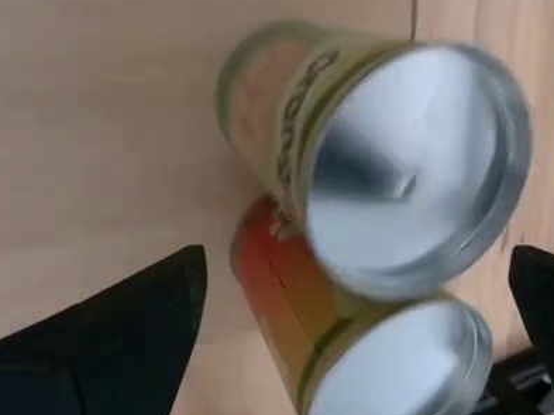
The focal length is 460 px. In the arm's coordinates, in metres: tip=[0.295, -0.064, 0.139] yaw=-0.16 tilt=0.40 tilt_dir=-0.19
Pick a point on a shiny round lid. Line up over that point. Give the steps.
Shiny round lid: at (420, 165)
Going straight down, the gripper lands at: (353, 248)
Offset right in the image ≈ 0.018 m
Offset up in the image ≈ 0.019 m
Image right, in the arm's axes = (cos(yaw), sin(yaw)) = (cos(-0.16), sin(-0.16)) = (0.987, -0.159)
Image up, in the arm's axes = (-sin(yaw), cos(yaw)) = (0.159, 0.987)
Move = offset right * image right + offset up * image up = 0.018 * (0.987, -0.159) + 0.019 * (0.159, 0.987) = (0.021, 0.016) m
New position = tip + move = (0.295, -0.064) + (0.021, 0.016) = (0.316, -0.048) m
Distance to move = sqrt(0.021^2 + 0.016^2) = 0.026 m
Lined up before moving (within 0.02 m)? 0.026 >= 0.02, so no
